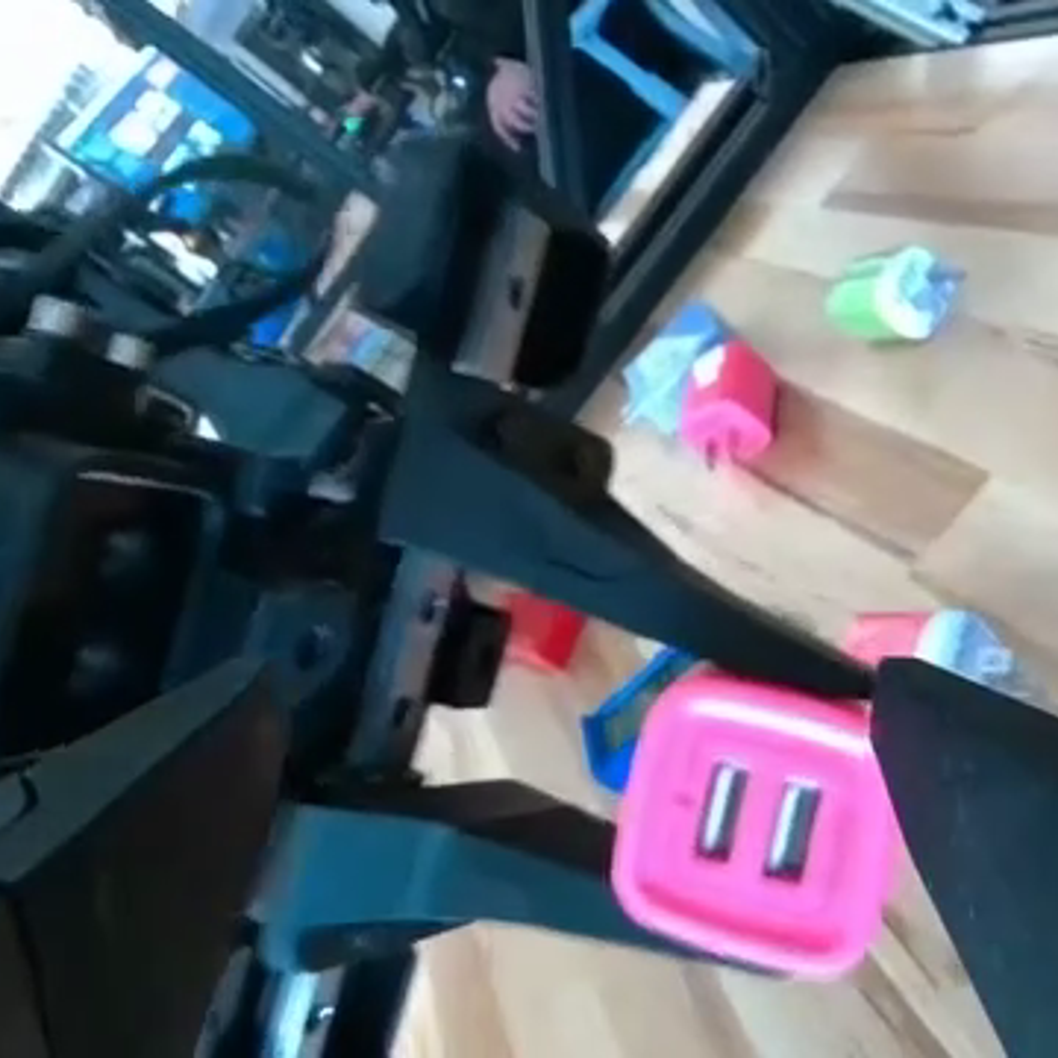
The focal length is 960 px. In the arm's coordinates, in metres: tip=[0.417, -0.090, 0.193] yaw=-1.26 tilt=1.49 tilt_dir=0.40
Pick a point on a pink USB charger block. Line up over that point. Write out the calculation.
Pink USB charger block: pixel (756, 824)
Going straight down, the gripper lands at: (797, 837)
Error right in the picture ≈ -0.004 m
Error up in the picture ≈ 0.003 m
Picture right, in the arm's axes = (cos(yaw), sin(yaw)) = (cos(-1.26), sin(-1.26)) = (0.306, -0.952)
Picture up, in the arm's axes = (-sin(yaw), cos(yaw)) = (0.952, 0.306)
Move = error right · picture right + error up · picture up = -0.004 · (0.306, -0.952) + 0.003 · (0.952, 0.306) = (0.002, 0.005) m
Target = tip + move = (0.417, -0.090) + (0.002, 0.005) = (0.419, -0.085) m
Distance to move = √(0.002² + 0.005²) = 0.005 m
Lined up to begin with (within 0.02 m)? 0.005 < 0.02, so yes
